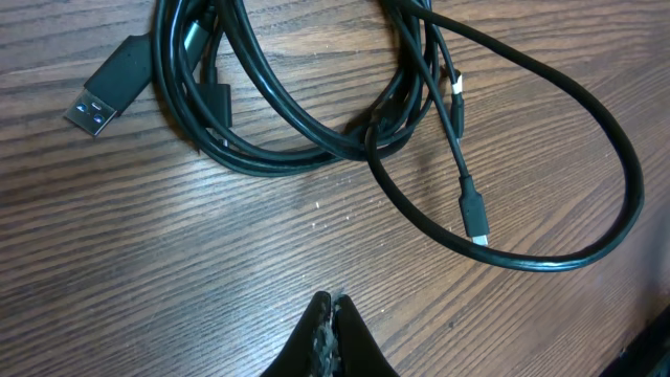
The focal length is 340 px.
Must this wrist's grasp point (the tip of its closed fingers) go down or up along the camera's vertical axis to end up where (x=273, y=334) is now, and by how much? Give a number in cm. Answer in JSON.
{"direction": "down", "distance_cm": 4.1}

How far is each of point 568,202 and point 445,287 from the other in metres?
0.148

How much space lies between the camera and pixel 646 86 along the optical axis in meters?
0.323

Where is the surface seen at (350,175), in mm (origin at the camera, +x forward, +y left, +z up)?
(184, -8, 8)

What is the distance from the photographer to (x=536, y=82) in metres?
0.247

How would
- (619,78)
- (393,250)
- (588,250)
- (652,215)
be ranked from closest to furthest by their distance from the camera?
(588,250), (393,250), (619,78), (652,215)

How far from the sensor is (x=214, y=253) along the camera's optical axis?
0.510ft

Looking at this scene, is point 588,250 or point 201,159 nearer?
point 588,250

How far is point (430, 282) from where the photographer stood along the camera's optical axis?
0.221 m

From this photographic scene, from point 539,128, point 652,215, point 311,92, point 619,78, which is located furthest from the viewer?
point 652,215

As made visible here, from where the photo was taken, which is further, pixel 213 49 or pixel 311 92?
pixel 311 92

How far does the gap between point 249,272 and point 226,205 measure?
3.5 cm

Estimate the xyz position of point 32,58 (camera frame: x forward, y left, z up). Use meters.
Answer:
(0.118, 0.106, 0.046)

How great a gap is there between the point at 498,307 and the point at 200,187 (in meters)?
0.232

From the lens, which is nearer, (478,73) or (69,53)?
(69,53)

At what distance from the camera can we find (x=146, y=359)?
147 mm

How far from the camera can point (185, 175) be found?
0.479 feet

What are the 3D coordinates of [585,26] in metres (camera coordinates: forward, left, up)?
(0.267, -0.198, 0.129)

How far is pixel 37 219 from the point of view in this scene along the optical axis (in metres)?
0.124

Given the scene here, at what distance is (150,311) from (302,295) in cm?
7.1

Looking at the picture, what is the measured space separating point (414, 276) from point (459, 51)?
0.468ft

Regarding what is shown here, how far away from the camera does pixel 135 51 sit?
0.405 feet

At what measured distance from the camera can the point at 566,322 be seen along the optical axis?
307 mm

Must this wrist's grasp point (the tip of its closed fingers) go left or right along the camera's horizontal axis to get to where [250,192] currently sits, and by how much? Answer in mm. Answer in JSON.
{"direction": "left", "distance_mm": 39}

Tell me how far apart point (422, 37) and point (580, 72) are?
0.566 ft

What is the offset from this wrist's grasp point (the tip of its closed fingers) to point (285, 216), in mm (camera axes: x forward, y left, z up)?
(74, 24, 20)

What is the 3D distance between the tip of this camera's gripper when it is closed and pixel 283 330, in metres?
0.094
